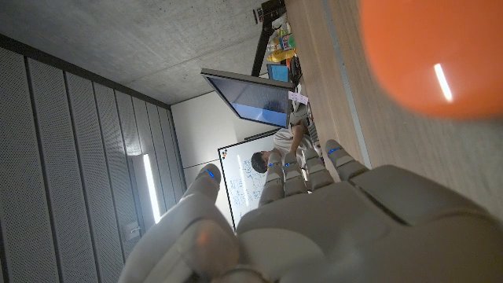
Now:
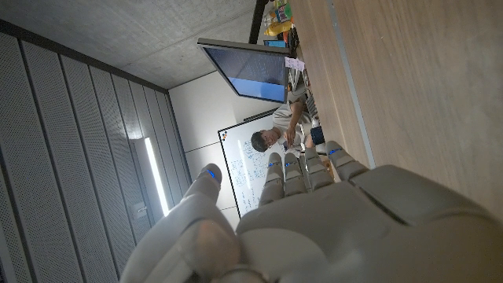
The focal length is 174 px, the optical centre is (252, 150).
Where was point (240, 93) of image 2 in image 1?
[241, 116]
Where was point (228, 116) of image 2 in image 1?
[229, 135]
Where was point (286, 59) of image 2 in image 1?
[289, 93]
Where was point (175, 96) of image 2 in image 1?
[177, 112]
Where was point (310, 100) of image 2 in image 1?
[312, 127]
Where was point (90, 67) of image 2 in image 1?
[94, 83]
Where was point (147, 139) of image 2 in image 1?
[146, 155]
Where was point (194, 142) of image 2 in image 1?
[193, 159]
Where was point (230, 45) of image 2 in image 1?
[233, 77]
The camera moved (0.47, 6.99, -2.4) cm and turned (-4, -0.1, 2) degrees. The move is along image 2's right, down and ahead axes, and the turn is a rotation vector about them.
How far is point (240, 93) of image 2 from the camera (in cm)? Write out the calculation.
Same point in image 1: (241, 116)
Lens distortion: small, but non-square pixels can throw off triangulation
Depth by eye: about 124.0 cm
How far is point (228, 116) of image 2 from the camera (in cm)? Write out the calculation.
Same point in image 1: (229, 135)
Lens distortion: small
Without the rotation = (229, 135) rotated by (4, 0.1, -2) degrees = (228, 123)
Disparity in y = 123 - 116 = 7 px, too small to triangulate
Depth by eye: about 240.8 cm
